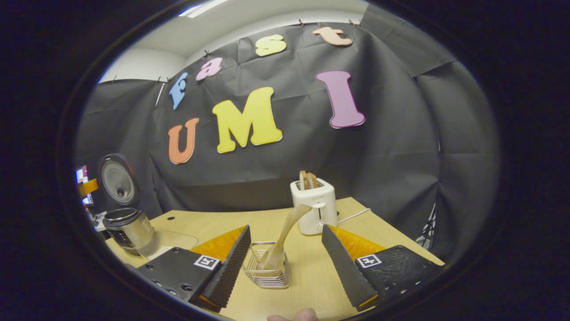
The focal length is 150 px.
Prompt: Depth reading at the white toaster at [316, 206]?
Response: ~0.392m

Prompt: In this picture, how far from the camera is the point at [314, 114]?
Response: ~0.567m

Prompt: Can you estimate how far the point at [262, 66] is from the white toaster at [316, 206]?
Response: ~0.832m

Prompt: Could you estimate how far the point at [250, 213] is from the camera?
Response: ~0.694m

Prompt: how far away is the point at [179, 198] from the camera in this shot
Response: ~0.839m

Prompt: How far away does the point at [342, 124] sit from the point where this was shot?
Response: ~0.544m

